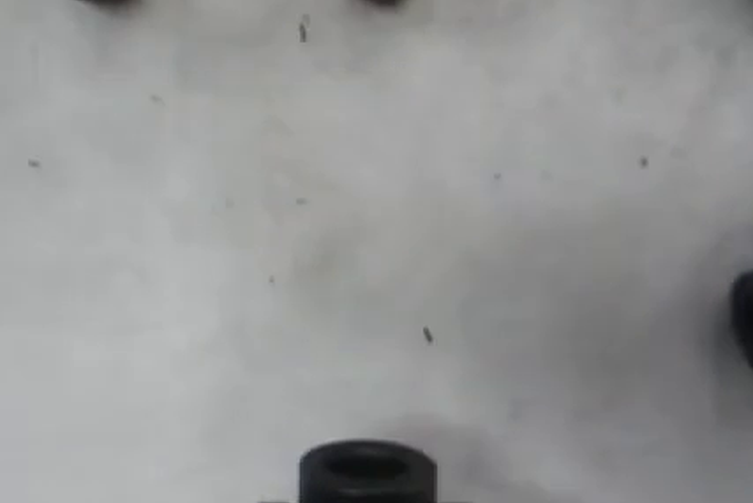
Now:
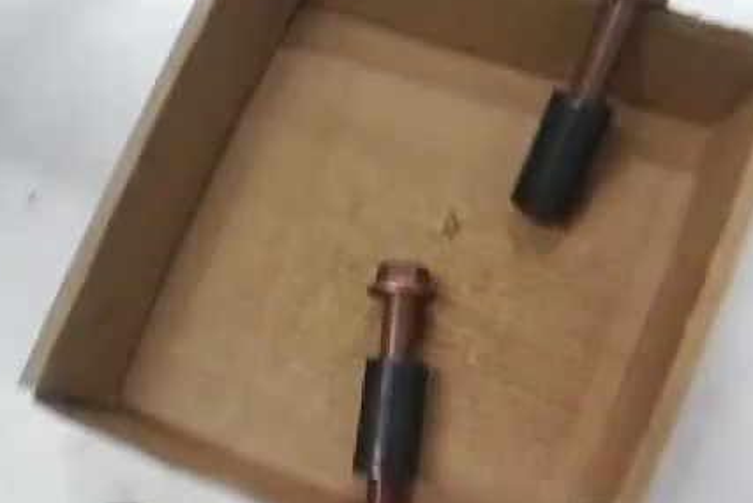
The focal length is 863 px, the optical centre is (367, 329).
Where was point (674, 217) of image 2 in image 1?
out of view
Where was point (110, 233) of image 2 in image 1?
out of view
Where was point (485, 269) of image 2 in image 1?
out of view
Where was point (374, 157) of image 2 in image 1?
out of view
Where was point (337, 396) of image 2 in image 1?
out of view
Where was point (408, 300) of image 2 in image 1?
out of view
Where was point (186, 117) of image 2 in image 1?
out of view
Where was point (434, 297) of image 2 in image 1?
out of view
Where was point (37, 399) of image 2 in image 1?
out of view
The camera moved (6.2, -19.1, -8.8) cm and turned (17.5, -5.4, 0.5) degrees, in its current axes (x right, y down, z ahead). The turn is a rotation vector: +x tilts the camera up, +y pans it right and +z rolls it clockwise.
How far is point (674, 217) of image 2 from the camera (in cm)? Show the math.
Same point in image 1: out of view, so can't triangulate
Depth ≈ 25.5 cm
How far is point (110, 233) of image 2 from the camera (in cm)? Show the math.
Same point in image 1: out of view, so can't triangulate
Depth ≈ 23.5 cm
